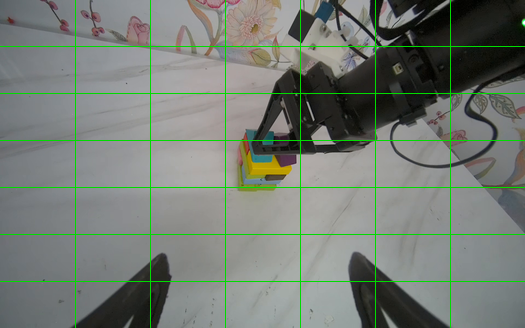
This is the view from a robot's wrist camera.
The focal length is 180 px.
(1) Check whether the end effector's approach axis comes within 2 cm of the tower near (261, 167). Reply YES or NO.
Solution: NO
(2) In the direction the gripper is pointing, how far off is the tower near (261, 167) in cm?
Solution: Depth-wise, along the approach, the tower near (261, 167) lies in front of the fingers by 16.2 cm.
